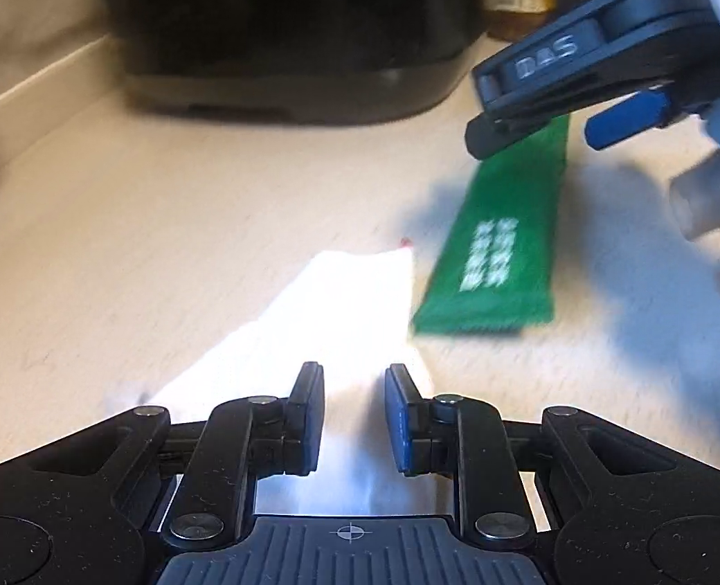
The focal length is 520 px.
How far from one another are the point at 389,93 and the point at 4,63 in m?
0.365

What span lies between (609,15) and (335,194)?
199mm

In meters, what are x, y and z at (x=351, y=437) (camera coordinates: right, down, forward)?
(-0.003, 0.047, 0.166)

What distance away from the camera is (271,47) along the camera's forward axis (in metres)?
0.311

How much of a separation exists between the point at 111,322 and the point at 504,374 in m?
0.178

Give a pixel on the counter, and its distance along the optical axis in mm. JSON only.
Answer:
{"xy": [126, 237], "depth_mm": 281}

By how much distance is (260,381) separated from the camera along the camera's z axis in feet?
0.636

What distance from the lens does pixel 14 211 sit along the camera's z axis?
1.062 ft

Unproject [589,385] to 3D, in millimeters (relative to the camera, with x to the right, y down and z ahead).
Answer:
(87, 36, 185)

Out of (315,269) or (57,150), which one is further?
(57,150)

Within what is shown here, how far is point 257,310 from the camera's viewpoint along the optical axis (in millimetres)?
230

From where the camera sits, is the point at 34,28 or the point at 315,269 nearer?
the point at 315,269

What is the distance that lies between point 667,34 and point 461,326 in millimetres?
133

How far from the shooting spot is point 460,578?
5.5cm

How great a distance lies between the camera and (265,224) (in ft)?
0.907

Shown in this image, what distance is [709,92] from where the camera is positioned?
0.382 feet

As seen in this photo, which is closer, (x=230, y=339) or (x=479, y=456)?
(x=479, y=456)

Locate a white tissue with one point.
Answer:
(320, 307)

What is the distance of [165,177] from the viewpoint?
325 millimetres
